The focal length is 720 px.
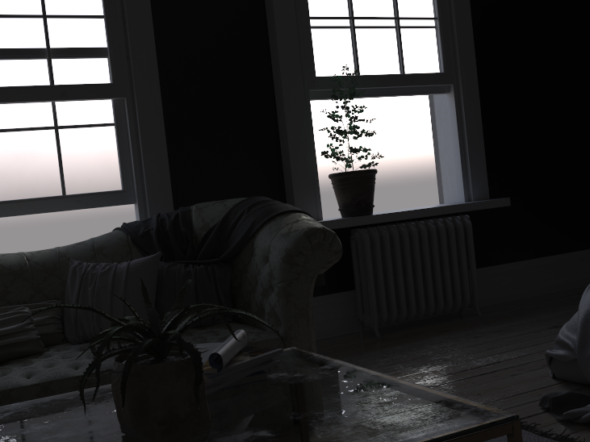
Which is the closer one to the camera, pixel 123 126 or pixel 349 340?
pixel 123 126

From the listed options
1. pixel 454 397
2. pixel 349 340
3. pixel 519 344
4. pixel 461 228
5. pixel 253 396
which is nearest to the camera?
pixel 454 397

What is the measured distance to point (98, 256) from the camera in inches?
163

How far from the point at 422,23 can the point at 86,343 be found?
3.83 meters

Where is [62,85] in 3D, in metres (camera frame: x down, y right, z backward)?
(-0.89, -1.52, -4.61)

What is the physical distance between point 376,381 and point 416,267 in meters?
3.59

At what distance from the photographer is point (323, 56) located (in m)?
5.52

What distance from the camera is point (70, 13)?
4659 millimetres

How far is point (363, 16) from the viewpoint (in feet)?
18.7

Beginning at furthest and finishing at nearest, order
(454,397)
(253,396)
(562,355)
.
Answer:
(562,355), (253,396), (454,397)

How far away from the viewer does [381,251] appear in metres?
5.47

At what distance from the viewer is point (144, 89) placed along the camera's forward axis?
4816 mm

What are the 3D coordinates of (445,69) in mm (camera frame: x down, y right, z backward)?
(-1253, 1240, -6009)

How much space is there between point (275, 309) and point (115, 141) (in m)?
1.91

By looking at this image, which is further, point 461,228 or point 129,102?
point 461,228

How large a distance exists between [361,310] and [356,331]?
0.25 metres

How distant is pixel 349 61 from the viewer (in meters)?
5.62

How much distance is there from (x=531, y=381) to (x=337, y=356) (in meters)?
1.42

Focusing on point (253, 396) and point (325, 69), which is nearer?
point (253, 396)

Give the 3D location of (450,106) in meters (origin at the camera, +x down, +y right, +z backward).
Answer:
(-0.97, 1.30, -6.10)

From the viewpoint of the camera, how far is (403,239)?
5.48 metres

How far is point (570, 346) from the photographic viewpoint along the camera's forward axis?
351 cm

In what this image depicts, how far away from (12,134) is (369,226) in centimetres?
278
